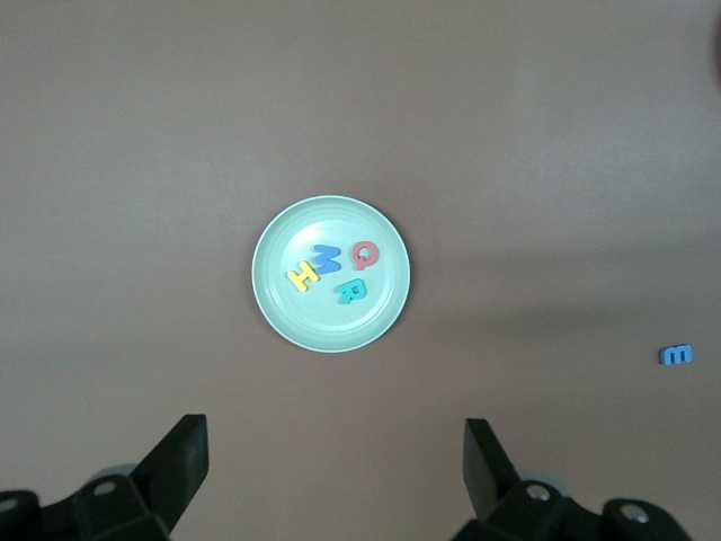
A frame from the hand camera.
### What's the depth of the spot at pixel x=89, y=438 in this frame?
60.2 cm

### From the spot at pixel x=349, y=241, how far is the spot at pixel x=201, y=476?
43.6 cm

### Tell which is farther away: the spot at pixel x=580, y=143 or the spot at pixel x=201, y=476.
the spot at pixel x=580, y=143

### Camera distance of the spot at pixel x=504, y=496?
11.1 cm

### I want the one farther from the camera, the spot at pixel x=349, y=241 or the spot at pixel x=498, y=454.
the spot at pixel x=349, y=241

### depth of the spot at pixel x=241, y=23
53.9 cm

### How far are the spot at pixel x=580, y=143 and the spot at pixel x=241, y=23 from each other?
45.4 cm

